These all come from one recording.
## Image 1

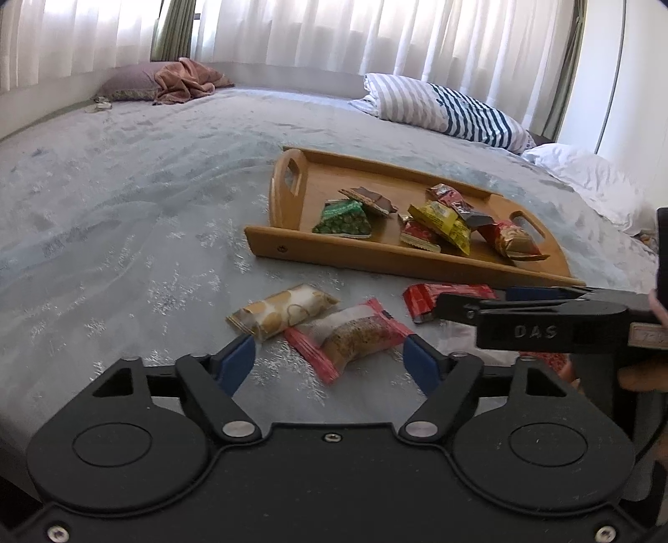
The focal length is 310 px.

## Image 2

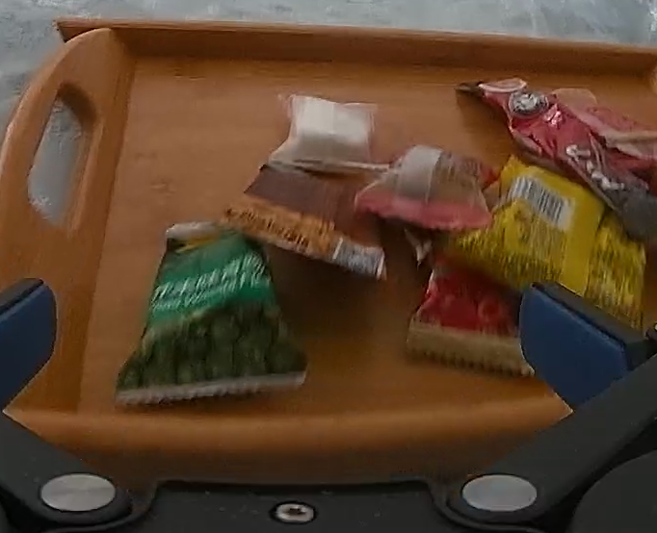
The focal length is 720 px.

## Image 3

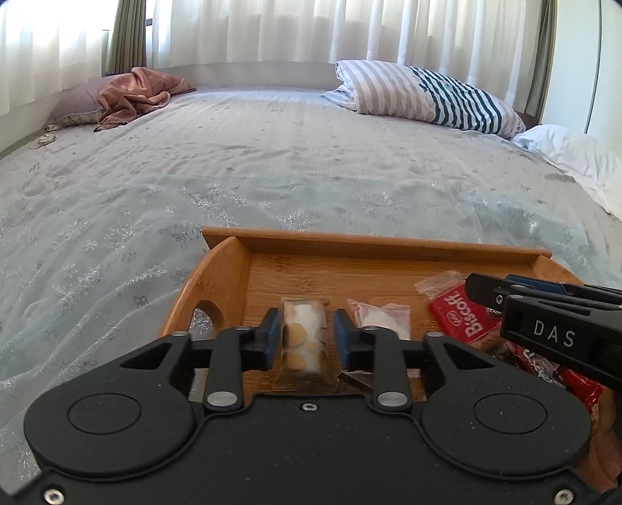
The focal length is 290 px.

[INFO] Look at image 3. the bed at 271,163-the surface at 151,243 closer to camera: the surface at 151,243
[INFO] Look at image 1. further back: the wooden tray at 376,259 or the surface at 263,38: the surface at 263,38
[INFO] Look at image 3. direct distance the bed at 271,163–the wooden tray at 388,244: 9.7 in
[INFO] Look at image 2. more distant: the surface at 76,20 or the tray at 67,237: the surface at 76,20
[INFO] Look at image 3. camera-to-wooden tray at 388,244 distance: 9.4 in
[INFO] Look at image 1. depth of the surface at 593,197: 35.2 in
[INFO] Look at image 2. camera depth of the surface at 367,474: 7.1 in
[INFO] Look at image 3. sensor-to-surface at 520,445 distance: 1.4 in
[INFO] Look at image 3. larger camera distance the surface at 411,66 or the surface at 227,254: the surface at 411,66
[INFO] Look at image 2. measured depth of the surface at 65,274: 8.5 in
